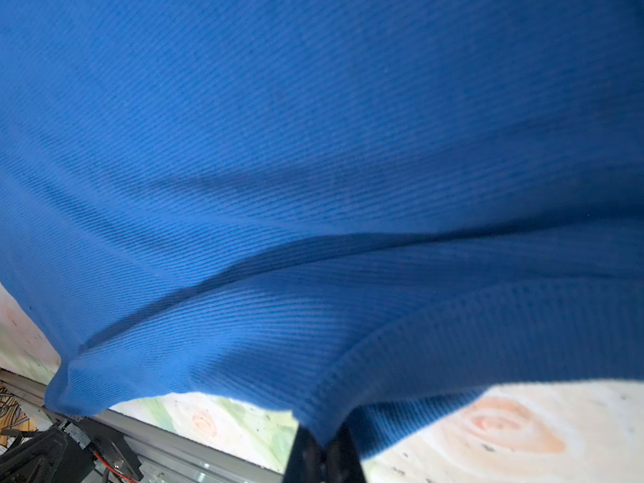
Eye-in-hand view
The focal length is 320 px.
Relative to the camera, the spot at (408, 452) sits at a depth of 13.9 centimeters.
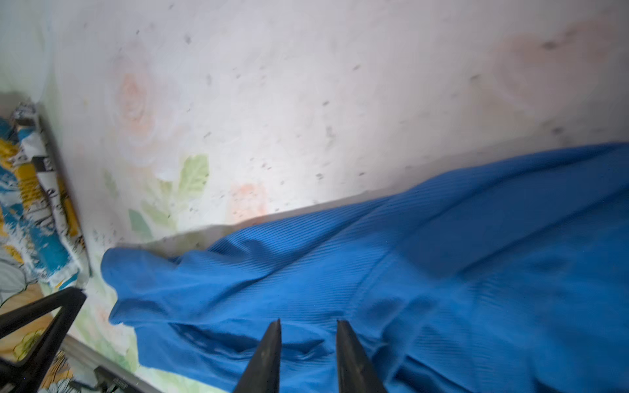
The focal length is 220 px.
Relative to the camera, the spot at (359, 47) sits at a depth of 11.5 centimeters.
